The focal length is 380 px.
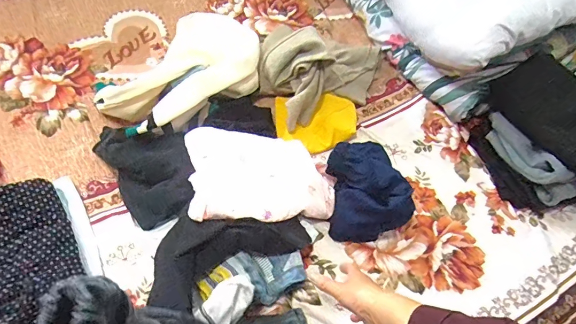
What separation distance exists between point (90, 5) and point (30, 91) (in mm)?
306

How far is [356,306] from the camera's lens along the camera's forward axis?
0.494 meters

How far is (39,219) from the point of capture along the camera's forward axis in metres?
0.650

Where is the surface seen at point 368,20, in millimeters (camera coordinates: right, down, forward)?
(206, -363, 979)

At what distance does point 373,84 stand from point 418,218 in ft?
1.150

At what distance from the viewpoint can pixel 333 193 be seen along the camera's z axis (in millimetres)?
726

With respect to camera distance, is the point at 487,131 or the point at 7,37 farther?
the point at 7,37

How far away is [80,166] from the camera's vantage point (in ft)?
2.602

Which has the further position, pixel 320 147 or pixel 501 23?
pixel 320 147

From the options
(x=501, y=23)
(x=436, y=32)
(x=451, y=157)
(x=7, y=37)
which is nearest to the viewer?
(x=501, y=23)

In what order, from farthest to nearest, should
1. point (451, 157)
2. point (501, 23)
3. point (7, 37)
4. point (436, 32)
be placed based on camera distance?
point (7, 37), point (451, 157), point (436, 32), point (501, 23)

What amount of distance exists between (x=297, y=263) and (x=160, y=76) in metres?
0.483

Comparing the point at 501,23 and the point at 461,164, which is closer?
the point at 501,23

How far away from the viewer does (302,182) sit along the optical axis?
0.700 meters

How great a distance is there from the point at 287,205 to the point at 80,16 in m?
0.788

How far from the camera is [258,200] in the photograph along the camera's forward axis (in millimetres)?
658

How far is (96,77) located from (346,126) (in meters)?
0.598

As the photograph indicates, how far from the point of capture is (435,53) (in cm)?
79.8

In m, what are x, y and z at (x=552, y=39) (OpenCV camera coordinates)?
(0.604, -0.278, 0.872)

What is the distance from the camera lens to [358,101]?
35.38 inches

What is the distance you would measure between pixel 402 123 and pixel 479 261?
0.333 meters

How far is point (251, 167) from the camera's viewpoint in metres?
0.669

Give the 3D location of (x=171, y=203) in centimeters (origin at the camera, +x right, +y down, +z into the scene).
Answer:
(-21.8, 7.9, 71.6)
